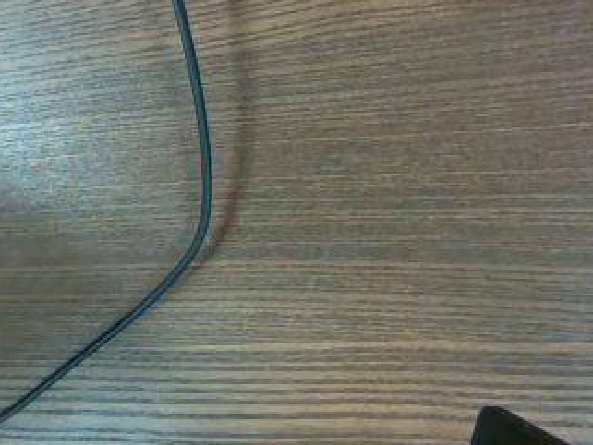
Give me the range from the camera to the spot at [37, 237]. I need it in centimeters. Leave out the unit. 25.2
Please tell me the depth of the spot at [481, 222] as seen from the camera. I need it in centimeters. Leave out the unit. 23.1
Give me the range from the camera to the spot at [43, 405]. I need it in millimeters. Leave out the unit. 258
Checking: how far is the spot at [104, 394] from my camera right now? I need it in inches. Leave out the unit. 10.0
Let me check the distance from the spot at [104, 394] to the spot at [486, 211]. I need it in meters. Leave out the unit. 0.172
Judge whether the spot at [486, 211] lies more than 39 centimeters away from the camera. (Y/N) N.
